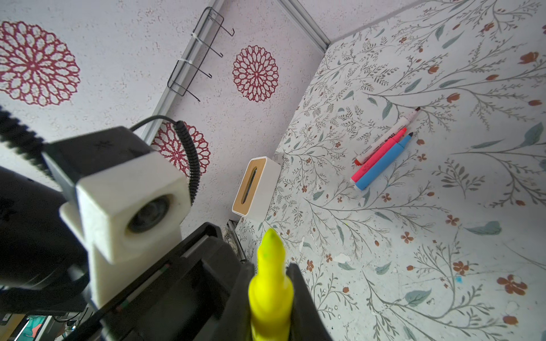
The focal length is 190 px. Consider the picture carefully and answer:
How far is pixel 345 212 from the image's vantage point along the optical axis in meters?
0.35

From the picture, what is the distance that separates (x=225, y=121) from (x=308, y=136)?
294mm

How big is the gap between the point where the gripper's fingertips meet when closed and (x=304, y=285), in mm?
24

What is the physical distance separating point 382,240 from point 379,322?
0.322 ft

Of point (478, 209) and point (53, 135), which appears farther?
point (53, 135)

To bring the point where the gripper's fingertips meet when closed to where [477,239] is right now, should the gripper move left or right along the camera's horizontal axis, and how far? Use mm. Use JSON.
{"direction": "right", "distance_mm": 229}

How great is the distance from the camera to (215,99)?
0.63 m

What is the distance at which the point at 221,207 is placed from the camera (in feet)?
2.38

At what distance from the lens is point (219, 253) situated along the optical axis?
0.12 meters

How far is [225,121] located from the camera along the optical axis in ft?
2.16

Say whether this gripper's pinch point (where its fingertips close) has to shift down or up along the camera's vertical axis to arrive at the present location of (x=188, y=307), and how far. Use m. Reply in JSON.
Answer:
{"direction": "down", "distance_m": 0.033}

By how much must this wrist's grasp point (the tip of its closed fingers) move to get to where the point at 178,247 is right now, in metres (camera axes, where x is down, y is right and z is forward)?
(0.002, -0.063, 0.038)

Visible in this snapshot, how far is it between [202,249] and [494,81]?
0.40m

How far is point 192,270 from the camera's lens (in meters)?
0.12

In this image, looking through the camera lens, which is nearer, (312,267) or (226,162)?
(312,267)

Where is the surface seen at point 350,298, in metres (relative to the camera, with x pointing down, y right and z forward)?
(0.188, 0.120, 0.288)

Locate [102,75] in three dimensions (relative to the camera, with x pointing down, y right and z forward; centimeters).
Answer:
(-22.4, -44.8, 50.5)

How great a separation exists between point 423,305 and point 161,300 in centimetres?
28.0

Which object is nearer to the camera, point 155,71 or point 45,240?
point 45,240

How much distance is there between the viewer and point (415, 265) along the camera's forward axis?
244 millimetres

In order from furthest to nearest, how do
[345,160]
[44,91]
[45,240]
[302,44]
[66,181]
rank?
1. [302,44]
2. [44,91]
3. [345,160]
4. [45,240]
5. [66,181]

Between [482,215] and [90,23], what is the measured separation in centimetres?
83.1

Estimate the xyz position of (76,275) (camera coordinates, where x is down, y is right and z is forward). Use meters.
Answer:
(0.072, -0.136, 0.132)

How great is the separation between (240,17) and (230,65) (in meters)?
0.14

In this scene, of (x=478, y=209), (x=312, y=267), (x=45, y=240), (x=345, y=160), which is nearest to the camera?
(x=45, y=240)

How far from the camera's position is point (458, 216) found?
0.755 ft

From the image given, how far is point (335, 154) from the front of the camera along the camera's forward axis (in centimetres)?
43.7
